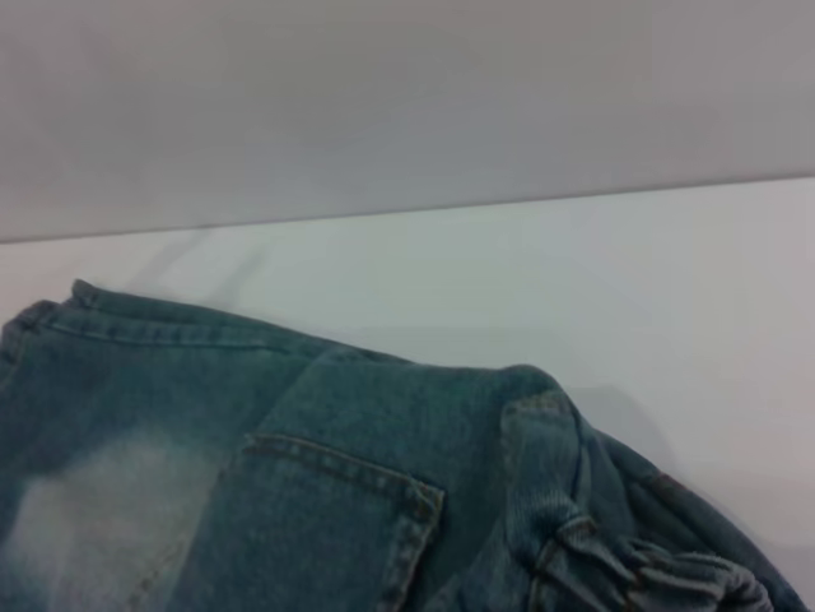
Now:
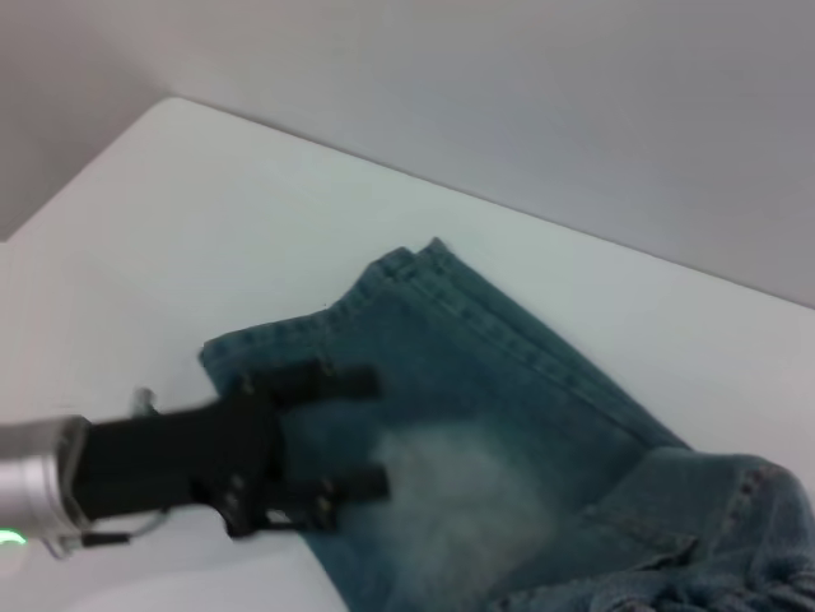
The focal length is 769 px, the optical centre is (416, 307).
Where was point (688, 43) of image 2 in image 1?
out of view
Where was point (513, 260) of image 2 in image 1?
[160, 262]
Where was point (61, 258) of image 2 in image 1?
out of view
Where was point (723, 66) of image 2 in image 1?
out of view
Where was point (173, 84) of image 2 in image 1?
out of view
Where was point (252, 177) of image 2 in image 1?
out of view
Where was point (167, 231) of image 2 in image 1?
out of view
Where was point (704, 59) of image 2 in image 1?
out of view
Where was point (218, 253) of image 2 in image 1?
out of view
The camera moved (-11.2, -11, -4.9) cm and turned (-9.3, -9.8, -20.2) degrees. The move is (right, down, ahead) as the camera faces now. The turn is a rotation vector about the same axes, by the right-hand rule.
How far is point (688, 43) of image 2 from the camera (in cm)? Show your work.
Match in image 1: out of view, so can't triangulate
Depth by eye ≈ 34.3 cm
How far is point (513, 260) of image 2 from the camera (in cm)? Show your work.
Match in image 1: (160, 262)
Lens distortion: small
Without the rotation = (160, 262) rotated by (9.3, 9.8, 20.2) degrees = (344, 78)
Shift in y = 78 − 260 = -182 px
Pixels from centre = 78 − 307 = -229 px
Depth = (focal length × move down − pixels from centre × move ahead) / shift = (769 × (-11) − (-229) × (-4.9)) / (-182) = (-8459 − 1122.1) / (-182) = -9581.1 / (-182) = 52.6 cm
